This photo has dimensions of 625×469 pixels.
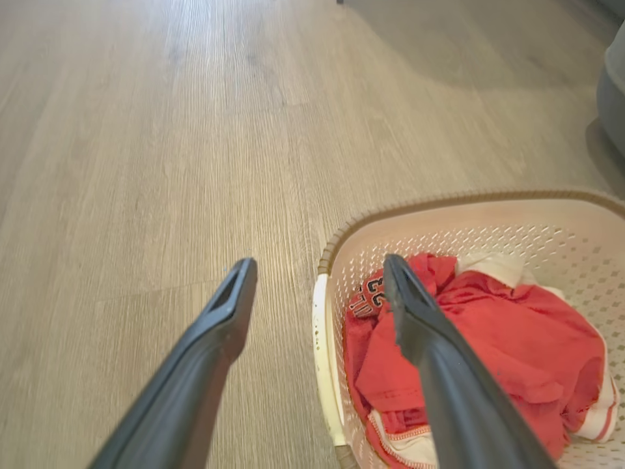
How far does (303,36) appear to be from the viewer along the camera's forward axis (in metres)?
0.680

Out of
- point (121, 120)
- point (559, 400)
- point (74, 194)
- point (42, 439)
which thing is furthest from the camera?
point (121, 120)

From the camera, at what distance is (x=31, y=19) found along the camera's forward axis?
0.834 m

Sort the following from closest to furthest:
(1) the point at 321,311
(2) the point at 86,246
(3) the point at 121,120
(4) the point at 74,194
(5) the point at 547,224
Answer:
(1) the point at 321,311, (5) the point at 547,224, (2) the point at 86,246, (4) the point at 74,194, (3) the point at 121,120

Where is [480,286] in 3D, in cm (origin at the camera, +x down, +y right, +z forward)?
(5.8, 18.9, 34.8)

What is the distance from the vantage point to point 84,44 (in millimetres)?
745

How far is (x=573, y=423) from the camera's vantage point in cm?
27.2

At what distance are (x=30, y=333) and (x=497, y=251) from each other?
1.990ft

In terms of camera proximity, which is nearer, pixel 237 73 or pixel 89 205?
pixel 89 205

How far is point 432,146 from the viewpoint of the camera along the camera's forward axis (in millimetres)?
509

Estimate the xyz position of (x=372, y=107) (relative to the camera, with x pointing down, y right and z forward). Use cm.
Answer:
(-23.2, 10.9, 56.3)

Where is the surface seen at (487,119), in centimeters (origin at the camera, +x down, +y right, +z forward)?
(-20.1, 30.5, 52.5)

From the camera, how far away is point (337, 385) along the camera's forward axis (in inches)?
9.27

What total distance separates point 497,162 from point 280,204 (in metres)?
0.350

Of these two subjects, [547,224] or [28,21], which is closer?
[547,224]

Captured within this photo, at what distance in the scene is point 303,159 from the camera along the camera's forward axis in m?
0.521

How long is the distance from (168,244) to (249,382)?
229 mm

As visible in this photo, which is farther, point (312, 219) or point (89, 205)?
point (89, 205)

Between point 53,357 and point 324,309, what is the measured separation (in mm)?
395

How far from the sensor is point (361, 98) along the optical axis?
576mm

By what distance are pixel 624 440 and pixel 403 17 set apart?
0.810m

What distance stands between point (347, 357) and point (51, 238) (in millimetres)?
489

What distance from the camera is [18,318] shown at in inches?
17.47
